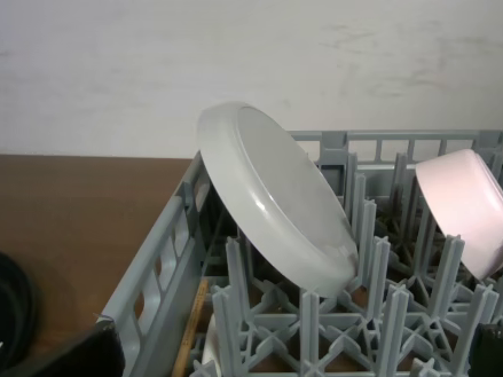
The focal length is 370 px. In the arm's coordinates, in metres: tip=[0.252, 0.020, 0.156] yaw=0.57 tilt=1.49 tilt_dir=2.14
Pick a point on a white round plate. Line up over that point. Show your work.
White round plate: at (278, 196)
Spot straight below the gripper: below the picture
Offset right in the picture ≈ -0.014 m
Offset up in the picture ≈ 0.155 m
Picture right, in the arm's axes = (cos(yaw), sin(yaw)) = (cos(0.57), sin(0.57)) = (0.842, 0.540)
Picture up, in the arm's axes = (-sin(yaw), cos(yaw)) = (-0.540, 0.842)
Move = offset right * picture right + offset up * picture up = -0.014 * (0.842, 0.540) + 0.155 * (-0.540, 0.842) = (-0.095, 0.123) m
New position = tip + move = (0.252, 0.020) + (-0.095, 0.123) = (0.157, 0.143) m
Distance to move = sqrt((-0.095)^2 + 0.123^2) = 0.155 m
Lined up before moving (within 0.02 m)? 0.155 >= 0.02, so no
